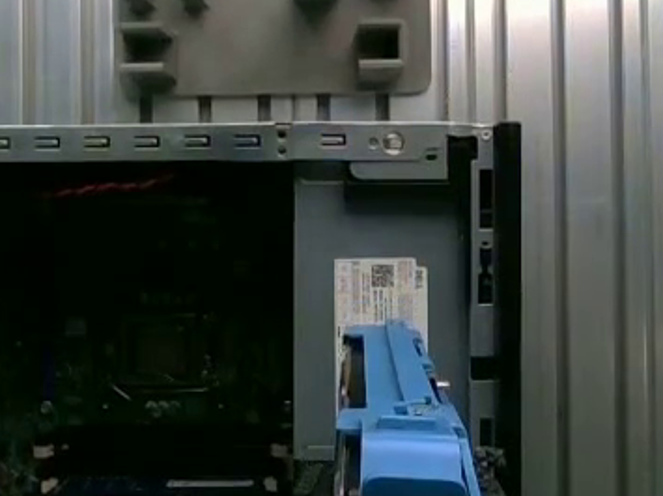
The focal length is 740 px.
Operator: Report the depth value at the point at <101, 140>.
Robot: 32.4 cm
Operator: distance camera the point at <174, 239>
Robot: 48.0 cm
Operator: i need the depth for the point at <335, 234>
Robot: 33.9 cm
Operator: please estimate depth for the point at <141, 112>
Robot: 49.2 cm
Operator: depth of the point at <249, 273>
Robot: 48.1 cm
